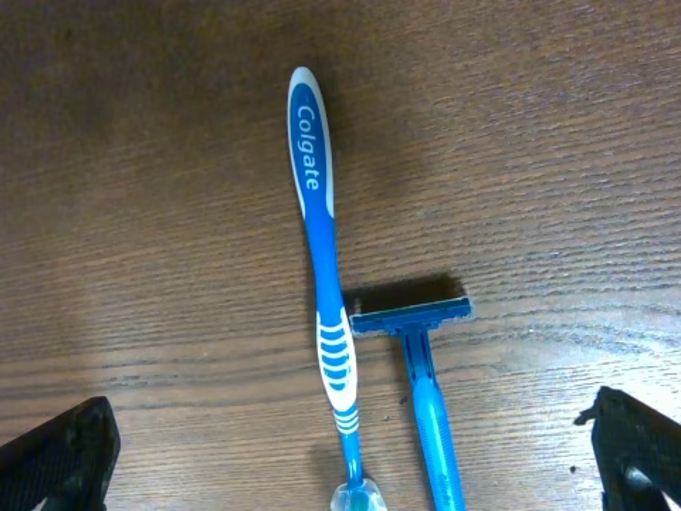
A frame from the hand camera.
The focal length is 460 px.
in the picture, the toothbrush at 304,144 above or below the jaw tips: above
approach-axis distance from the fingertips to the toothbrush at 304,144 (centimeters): 7
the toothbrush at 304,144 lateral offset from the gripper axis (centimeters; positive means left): 1
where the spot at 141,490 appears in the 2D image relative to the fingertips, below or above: below
